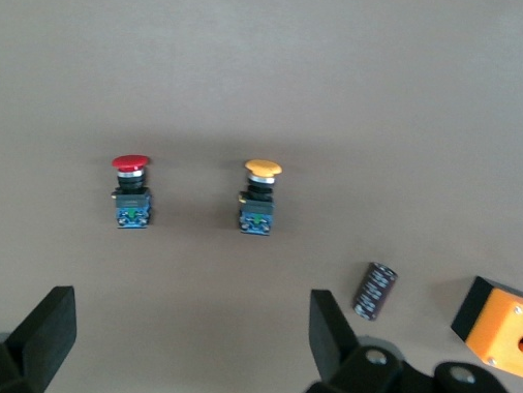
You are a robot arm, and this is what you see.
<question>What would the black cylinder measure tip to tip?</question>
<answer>Around 6.7 centimeters, longest side.</answer>
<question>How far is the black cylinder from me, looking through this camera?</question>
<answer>I'd estimate 45.9 centimeters.</answer>
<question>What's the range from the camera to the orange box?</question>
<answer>42.5 centimeters from the camera.</answer>
